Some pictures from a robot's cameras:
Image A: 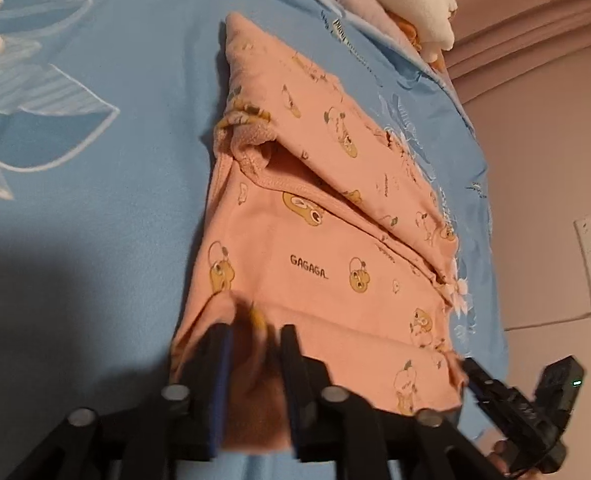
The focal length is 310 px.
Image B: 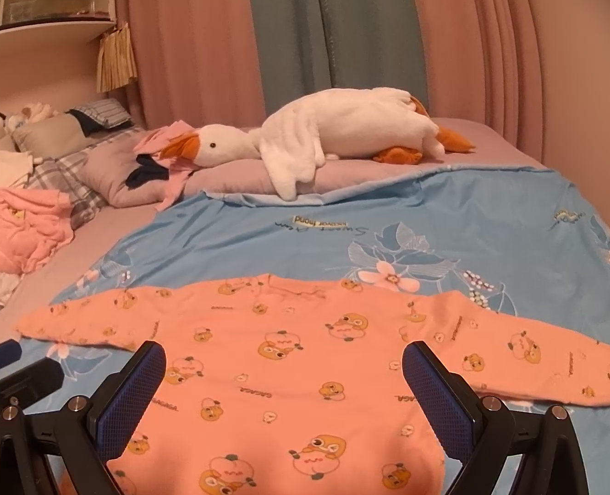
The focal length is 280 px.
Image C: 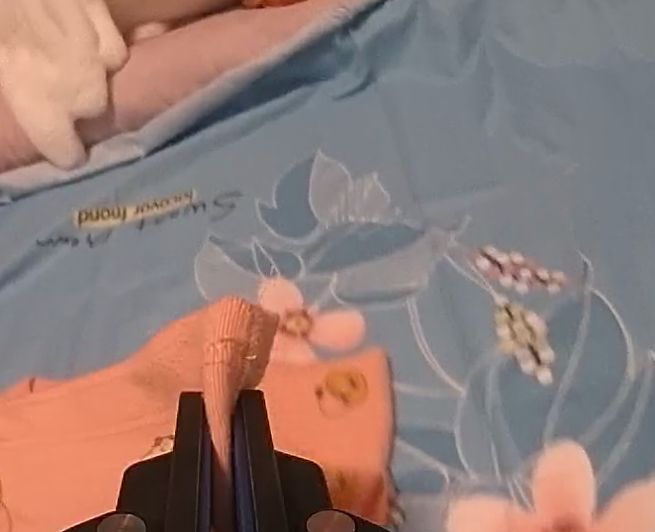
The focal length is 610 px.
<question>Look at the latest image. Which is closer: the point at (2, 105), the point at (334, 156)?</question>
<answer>point at (334, 156)</answer>
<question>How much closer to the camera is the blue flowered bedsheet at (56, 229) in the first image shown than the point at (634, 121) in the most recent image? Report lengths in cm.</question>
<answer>32.0</answer>
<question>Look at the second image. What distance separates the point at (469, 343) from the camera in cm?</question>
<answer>27.1</answer>
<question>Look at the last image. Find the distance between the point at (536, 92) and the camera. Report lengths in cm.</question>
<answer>46.5</answer>
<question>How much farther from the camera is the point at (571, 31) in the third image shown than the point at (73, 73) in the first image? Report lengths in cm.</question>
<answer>38.0</answer>
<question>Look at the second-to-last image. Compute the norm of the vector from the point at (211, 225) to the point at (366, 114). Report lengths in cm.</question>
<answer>46.8</answer>
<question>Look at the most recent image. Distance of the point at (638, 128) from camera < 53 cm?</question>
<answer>yep</answer>
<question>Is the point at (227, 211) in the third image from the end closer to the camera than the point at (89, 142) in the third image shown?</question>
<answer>yep</answer>
